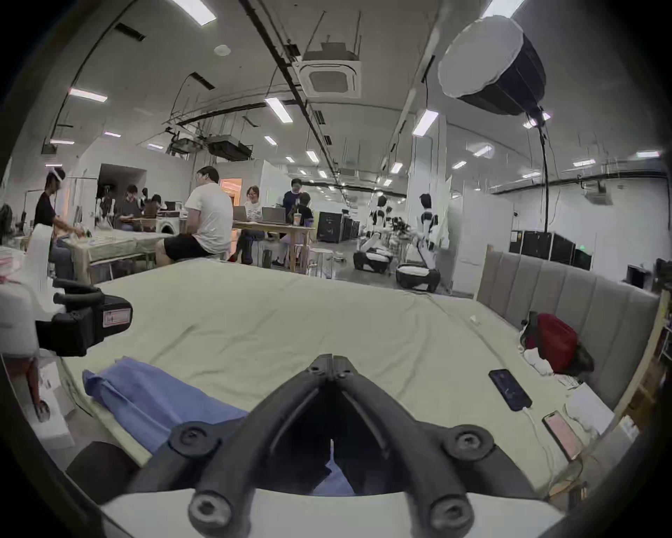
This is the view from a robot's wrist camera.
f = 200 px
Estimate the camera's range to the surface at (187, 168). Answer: roughly 5.62 m
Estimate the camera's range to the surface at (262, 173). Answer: roughly 6.41 m
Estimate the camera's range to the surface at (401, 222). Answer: roughly 2.80 m
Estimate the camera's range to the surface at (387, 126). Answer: roughly 5.60 m
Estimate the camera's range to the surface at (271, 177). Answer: roughly 6.93 m
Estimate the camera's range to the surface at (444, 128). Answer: roughly 4.67 m
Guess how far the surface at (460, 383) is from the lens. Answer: roughly 0.38 m
